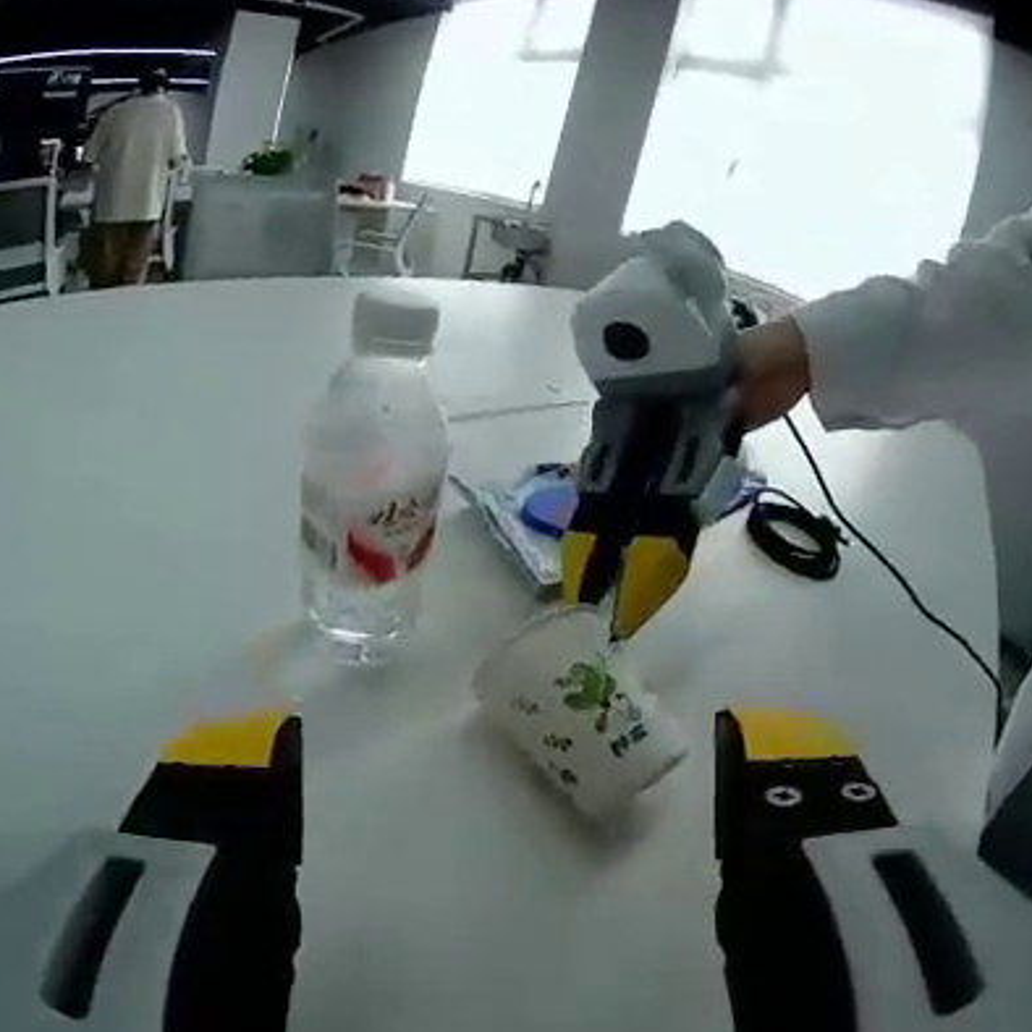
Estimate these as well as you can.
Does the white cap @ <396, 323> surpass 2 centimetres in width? yes
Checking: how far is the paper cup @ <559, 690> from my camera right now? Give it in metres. about 0.208 metres
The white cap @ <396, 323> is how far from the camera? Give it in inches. about 7.2 inches
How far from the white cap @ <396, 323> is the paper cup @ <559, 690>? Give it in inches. about 6.0 inches
